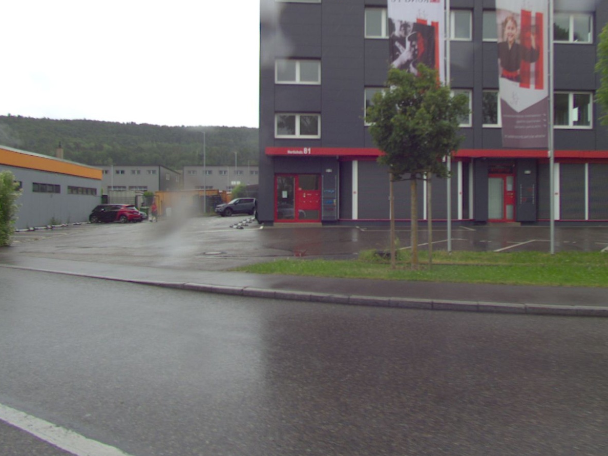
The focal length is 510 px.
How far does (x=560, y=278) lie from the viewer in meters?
8.35

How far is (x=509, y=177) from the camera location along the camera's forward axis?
2437 centimetres

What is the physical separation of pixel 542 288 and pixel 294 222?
21222 millimetres

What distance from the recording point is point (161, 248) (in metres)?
17.1

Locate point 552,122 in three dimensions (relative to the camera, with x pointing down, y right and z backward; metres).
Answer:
(-2.44, 5.90, -11.79)

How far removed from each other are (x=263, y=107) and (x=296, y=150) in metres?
2.73

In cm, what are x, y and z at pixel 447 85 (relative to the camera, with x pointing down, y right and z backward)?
(-266, 277, -959)

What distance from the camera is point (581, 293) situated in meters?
7.21

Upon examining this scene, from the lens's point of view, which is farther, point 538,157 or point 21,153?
point 21,153

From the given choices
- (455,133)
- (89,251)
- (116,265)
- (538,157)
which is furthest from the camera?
(538,157)

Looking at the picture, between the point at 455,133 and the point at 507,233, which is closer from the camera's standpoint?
the point at 455,133

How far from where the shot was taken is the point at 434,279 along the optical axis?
8.29m

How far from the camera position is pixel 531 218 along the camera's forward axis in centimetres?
2425

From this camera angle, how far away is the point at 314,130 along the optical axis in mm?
25845

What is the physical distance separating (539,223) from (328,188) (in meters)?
10.4

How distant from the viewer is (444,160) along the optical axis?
9.67 metres

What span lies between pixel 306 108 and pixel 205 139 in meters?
29.3

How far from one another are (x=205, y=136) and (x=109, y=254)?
37.0m

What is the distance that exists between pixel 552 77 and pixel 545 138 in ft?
4.73

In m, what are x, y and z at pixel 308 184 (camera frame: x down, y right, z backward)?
(-2.20, 0.27, -26.08)

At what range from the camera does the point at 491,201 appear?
24554 millimetres

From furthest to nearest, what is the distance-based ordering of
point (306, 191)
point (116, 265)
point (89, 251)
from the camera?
point (306, 191) > point (89, 251) > point (116, 265)
